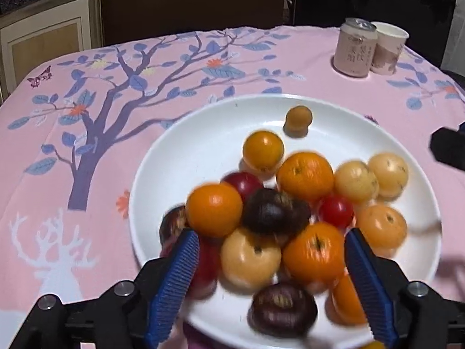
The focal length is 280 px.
(1) Would the paper cup at [389, 45] get closer to the centre if the camera's view shifted left?
Solution: no
(2) Suppose the paper cup at [389, 45] and a cup placed at the exact middle of the image trade positions. Which way does the paper cup at [389, 45] travel, left or right?
Solution: left
(3) If the camera were centred on the dark purple fruit at [275, 212] and should pan to centre the drink can at [355, 53], which pan direction would be an error, left or right?
Solution: left
(4) If the camera image is displayed rotated a half-turn, which side, right or left, would the dark purple fruit at [275, 212] be on relative to the drink can at [355, 53]?
Solution: right
